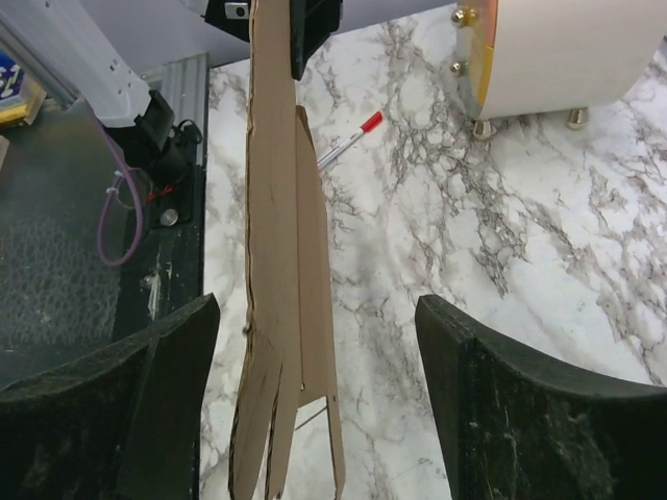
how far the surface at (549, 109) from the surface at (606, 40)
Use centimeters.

about 11.7 cm

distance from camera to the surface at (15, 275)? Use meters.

about 0.643 m

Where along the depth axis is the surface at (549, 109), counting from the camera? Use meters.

about 0.521 m

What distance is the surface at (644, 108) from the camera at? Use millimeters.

about 551 mm

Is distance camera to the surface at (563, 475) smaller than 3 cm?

no

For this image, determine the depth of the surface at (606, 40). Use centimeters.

about 40.8 cm

